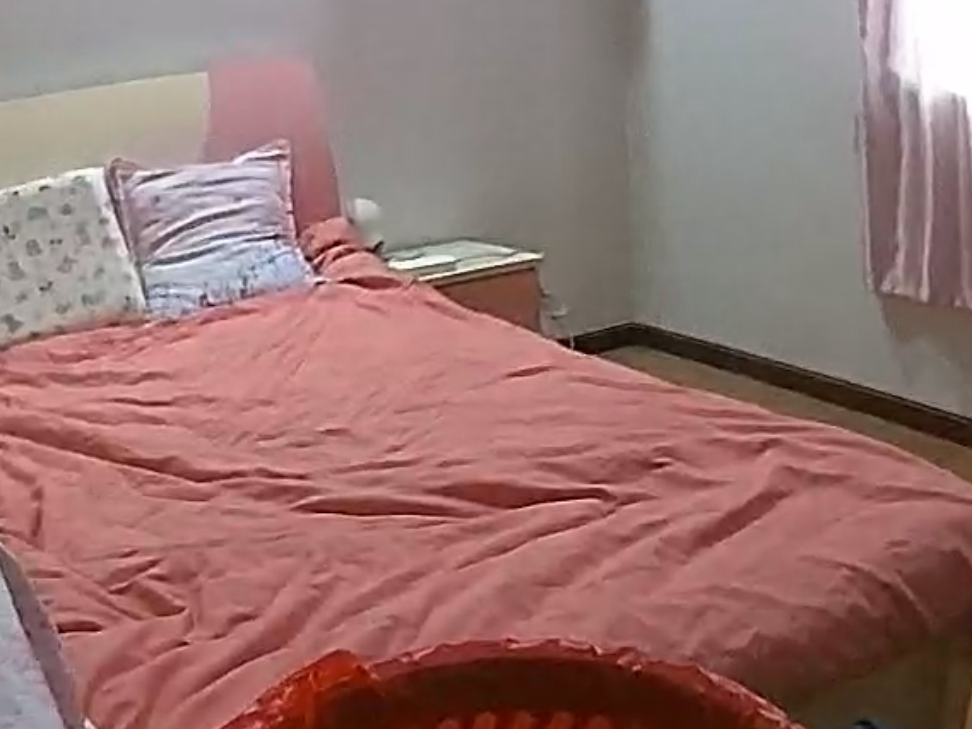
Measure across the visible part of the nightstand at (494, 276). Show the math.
Actual size ≈ 39.7 cm
Endpoints: (409, 246), (543, 294)
Size in pixels = √((543 − 409)² + (294 − 246)²) = 142 px
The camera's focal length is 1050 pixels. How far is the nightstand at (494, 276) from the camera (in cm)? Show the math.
Depth = focal length × actual size / size in pixels = 1050 × 39.7 / 142 = 293.6 cm
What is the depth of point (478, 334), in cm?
198.2
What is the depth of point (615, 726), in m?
0.485
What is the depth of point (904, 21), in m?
2.231
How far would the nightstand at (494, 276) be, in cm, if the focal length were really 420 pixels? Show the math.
Depth = focal length × actual size / size in pixels = 420 × 39.7 / 142 = 117.4 cm
